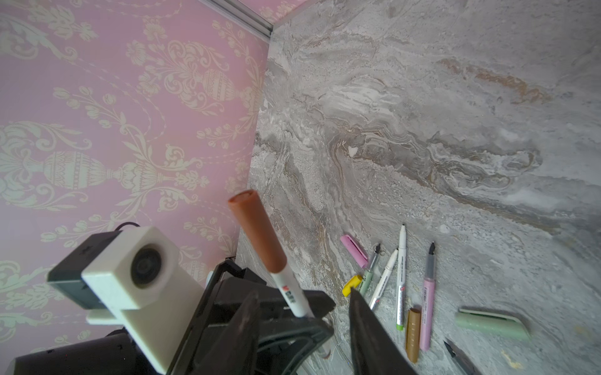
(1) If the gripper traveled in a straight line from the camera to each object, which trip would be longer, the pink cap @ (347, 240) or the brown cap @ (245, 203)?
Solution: the pink cap
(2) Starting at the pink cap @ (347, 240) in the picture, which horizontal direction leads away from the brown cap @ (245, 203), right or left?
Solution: right
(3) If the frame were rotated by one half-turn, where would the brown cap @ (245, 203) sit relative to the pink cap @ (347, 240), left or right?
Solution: right
